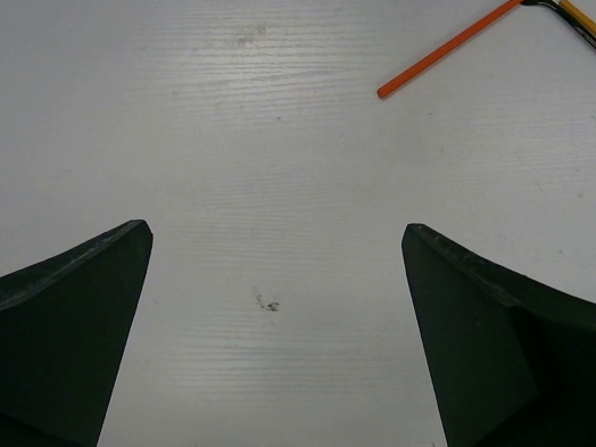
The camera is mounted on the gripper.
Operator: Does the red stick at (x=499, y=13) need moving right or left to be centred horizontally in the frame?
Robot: left
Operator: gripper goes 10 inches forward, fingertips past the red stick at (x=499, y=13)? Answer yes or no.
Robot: Yes.
